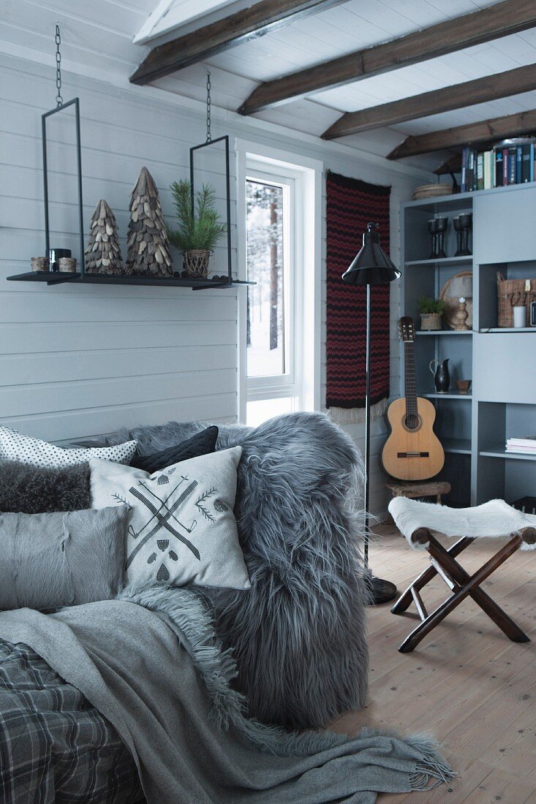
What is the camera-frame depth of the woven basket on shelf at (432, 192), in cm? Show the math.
Opposite edges: (413, 193), (452, 188)
True size across the line of sight ≈ 25.1 cm
Apparent size = √((452 − 413)² + (193 − 188)²) = 39 px
Focal length ≈ 710 px
Distance from the camera = focal length × true size / apparent size = 710 × 25.1 / 39 = 456.9 cm
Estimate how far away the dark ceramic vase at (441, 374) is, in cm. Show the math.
Opposite edges: (439, 360), (441, 393)
True size across the line of sight ≈ 20.9 cm
Apparent size = √((441 − 439)² + (393 − 360)²) = 33 px
Distance from the camera = focal length × true size / apparent size = 710 × 20.9 / 33 = 449.7 cm
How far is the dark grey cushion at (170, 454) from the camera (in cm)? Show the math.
Opposite edges: (130, 466), (218, 433)
True size across the line of sight ≈ 32.1 cm
Apparent size = √((218 − 130)² + (466 − 433)²) = 94 px
Distance from the camera = focal length × true size / apparent size = 710 × 32.1 / 94 = 242.5 cm
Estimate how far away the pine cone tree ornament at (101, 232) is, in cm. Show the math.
Opposite edges: (103, 199), (103, 274)
True size across the line of sight ≈ 28.8 cm
Apparent size = 274 − 199 = 75 px
Distance from the camera = focal length × true size / apparent size = 710 × 28.8 / 75 = 272.6 cm
